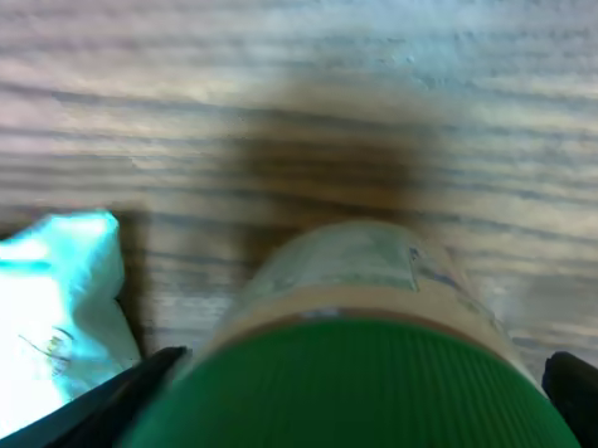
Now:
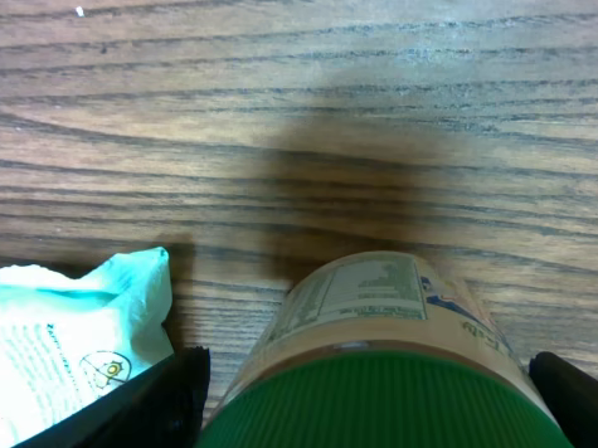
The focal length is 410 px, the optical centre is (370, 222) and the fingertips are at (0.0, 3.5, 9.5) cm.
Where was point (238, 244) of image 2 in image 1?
[197, 211]
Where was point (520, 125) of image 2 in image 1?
[500, 81]
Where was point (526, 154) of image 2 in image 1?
[506, 112]
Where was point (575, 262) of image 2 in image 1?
[556, 228]
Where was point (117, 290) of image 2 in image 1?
[56, 259]
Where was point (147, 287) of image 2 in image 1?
[92, 256]
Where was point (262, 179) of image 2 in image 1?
[221, 141]
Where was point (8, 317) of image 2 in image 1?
out of view
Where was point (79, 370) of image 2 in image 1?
[16, 349]
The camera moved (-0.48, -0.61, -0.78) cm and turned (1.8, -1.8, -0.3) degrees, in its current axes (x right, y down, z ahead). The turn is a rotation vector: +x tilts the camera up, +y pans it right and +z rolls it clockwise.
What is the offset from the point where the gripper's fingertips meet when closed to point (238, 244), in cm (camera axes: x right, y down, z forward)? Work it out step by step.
In image 1: (197, 211)
Lens distortion: small
With the camera's turn undone = (197, 211) rotated by (-1.8, 1.8, 0.3) degrees = (212, 223)
Shift in x = 212 - 238 = -26 px
Pixels from centre = 212 - 370 = -158 px
Depth = (focal length · move right - pixels from centre · move ahead) / shift = (410 · (-0.48) - (-158) · (-0.78)) / (-26) = (-196.8 - 123.24) / (-26) = -320.04 / (-26) = 12.3 cm
Right of the camera = (x - centre x) · depth / focal length = (238 - 370) · 12.3 / 410 = -4.0 cm
Down from the camera = (y - centre y) · depth / focal length = (244 - 222) · 12.3 / 410 = 0.7 cm
From the fingertips = (right, down, depth) - fingertips = (-4.0, 0.7, 12.3) - (0.0, 3.5, 9.5) = (-4.0, -2.8, 2.8) cm
Between the fingers? no
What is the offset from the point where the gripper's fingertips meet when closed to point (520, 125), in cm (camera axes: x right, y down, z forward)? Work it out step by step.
In image 1: (500, 81)
Lens distortion: small
With the camera's turn undone = (500, 81) rotated by (-1.8, 1.8, 0.3) degrees = (514, 95)
Shift in y = 95 - 125 = -30 px
Pixels from centre = 95 - 222 = -127 px
Depth = (focal length · move down - pixels from centre · move ahead) / shift = (410 · (-0.61) - (-127) · (-0.78)) / (-30) = (-250.1 - 99.06) / (-30) = -349.16 / (-30) = 11.6 cm
Right of the camera = (x - centre x) · depth / focal length = (520 - 370) · 11.6 / 410 = 4.2 cm
Down from the camera = (y - centre y) · depth / focal length = (125 - 222) · 11.6 / 410 = -2.7 cm
From the fingertips = (right, down, depth) - fingertips = (4.2, -2.7, 11.6) - (0.0, 3.5, 9.5) = (4.2, -6.2, 2.1) cm
Between the fingers? no
